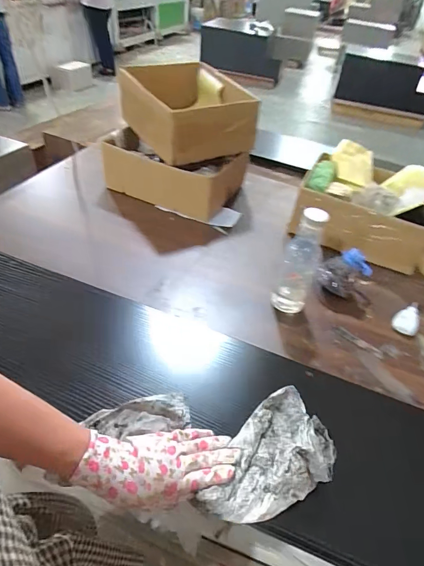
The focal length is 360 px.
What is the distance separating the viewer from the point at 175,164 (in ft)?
2.96

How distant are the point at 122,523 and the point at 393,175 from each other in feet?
4.11

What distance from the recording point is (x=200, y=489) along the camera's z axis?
16.15 inches

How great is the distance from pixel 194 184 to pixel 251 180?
0.28m

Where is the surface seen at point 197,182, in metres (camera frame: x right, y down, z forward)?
(-0.035, -0.243, 0.892)

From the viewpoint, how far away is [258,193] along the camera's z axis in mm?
1067

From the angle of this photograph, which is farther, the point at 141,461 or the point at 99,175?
the point at 99,175

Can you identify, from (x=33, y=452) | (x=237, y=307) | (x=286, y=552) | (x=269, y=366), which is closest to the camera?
(x=33, y=452)

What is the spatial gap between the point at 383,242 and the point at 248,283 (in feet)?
1.10

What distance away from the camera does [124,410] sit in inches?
18.95

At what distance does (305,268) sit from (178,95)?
0.73m

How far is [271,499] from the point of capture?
411 millimetres

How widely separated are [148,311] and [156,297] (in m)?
0.08

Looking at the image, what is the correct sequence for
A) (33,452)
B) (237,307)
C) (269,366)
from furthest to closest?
(237,307), (269,366), (33,452)

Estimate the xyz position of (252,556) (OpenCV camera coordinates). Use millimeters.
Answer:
(120, 802, 1013)

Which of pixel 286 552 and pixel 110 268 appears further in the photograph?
pixel 286 552

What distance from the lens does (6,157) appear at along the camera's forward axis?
1.59 metres

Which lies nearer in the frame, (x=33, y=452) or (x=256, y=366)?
(x=33, y=452)

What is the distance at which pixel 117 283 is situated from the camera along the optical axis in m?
0.73

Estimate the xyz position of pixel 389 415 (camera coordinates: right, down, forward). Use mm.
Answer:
(279, 208, 549)

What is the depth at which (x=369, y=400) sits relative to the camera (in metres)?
0.56

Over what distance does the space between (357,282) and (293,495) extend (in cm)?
51.3

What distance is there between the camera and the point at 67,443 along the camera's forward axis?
38.9 cm
